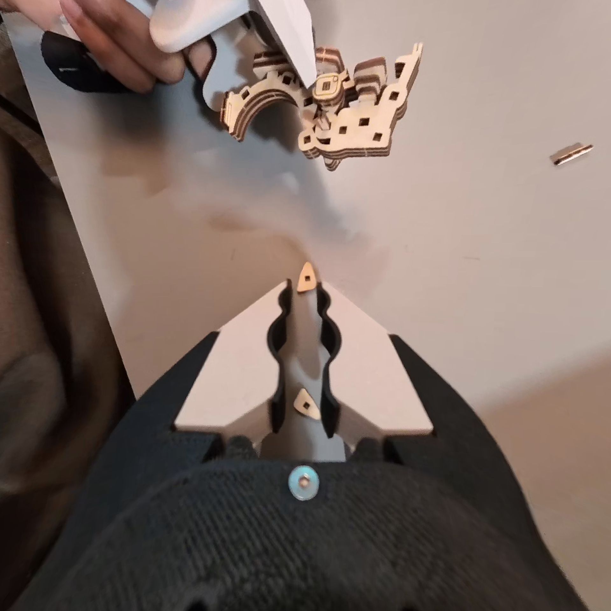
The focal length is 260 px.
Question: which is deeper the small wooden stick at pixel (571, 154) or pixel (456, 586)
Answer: The small wooden stick at pixel (571, 154).

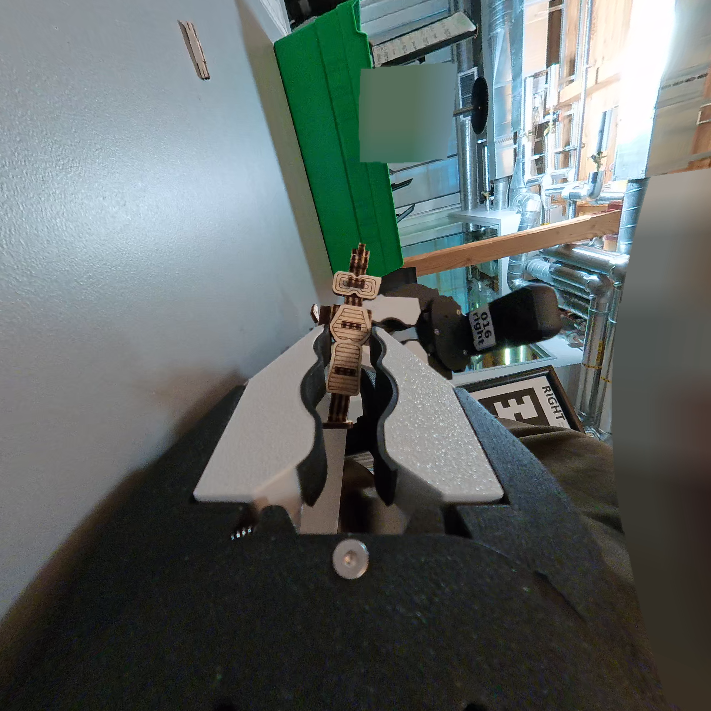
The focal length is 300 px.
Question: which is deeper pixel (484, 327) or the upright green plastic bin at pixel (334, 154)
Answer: The upright green plastic bin at pixel (334, 154).

